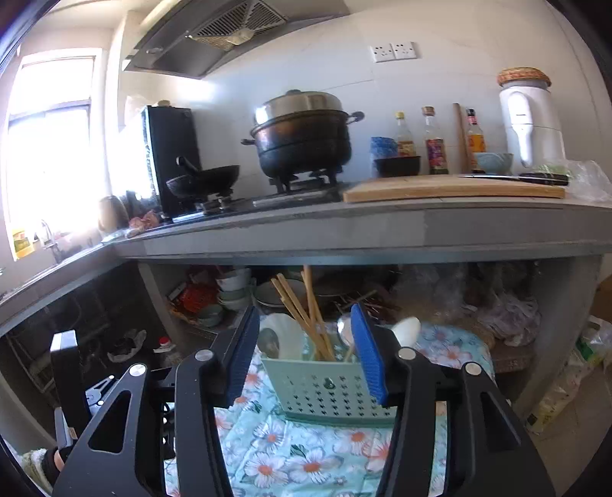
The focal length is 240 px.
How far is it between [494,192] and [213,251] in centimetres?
58.2

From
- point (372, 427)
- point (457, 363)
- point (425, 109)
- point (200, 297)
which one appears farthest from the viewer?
point (200, 297)

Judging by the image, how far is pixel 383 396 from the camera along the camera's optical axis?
6.7 cm

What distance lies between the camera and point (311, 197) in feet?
1.758

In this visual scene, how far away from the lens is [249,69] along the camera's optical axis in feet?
2.865

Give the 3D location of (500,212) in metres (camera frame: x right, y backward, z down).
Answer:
(0.297, -0.258, -0.060)

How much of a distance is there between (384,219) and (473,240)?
148 millimetres

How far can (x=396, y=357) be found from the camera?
0.076m

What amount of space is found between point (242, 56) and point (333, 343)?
129.5 centimetres

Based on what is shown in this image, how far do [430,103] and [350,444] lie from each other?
3.286 ft

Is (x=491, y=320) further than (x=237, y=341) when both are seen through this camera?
Yes

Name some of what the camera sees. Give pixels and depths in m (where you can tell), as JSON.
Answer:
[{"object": "wooden cutting board", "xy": [451, 189], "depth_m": 0.311}, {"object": "knife", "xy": [522, 177]}]

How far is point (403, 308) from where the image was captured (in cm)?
57.4

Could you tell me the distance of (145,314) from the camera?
1325 millimetres

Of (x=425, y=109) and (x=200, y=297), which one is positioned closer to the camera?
(x=425, y=109)

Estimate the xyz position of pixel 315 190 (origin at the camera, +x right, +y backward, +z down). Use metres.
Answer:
(0.030, -0.574, -0.156)

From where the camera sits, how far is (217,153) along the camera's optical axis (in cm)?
112.3

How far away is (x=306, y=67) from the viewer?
2.561ft
